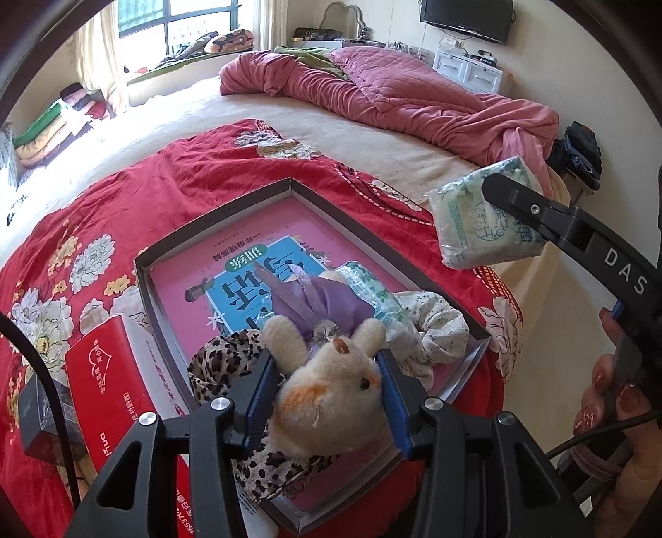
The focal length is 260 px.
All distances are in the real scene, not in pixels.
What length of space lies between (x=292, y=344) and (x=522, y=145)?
2.180ft

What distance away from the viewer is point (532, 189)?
98 mm

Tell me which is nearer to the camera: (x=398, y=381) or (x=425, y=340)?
(x=398, y=381)

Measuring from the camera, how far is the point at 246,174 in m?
0.347

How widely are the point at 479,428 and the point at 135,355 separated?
0.182m

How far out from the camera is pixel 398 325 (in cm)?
15.3

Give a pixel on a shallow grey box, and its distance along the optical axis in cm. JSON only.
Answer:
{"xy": [215, 226], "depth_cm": 27.9}

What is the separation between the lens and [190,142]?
0.452 meters

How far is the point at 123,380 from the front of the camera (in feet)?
0.354

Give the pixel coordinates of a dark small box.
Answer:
[37,418]

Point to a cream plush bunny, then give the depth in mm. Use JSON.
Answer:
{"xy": [331, 393], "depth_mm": 90}

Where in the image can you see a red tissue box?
(108,397)

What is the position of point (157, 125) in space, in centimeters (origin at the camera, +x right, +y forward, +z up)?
(-59.8, 59.8, 57.6)

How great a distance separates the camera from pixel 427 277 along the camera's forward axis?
0.745ft

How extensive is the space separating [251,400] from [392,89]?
0.727 m

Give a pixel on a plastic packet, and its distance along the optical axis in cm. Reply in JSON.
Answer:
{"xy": [372, 294], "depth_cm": 17.1}

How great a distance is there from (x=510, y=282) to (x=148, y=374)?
0.388 metres

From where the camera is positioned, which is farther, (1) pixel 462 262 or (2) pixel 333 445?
(1) pixel 462 262

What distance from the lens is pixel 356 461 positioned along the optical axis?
159 mm

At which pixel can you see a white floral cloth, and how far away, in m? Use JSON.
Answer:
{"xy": [439, 331], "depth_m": 0.196}

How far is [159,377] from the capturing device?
0.134m

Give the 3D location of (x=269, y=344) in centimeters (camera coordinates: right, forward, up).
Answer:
(-2.6, 10.9, -2.4)

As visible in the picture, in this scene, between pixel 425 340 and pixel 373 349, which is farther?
pixel 425 340
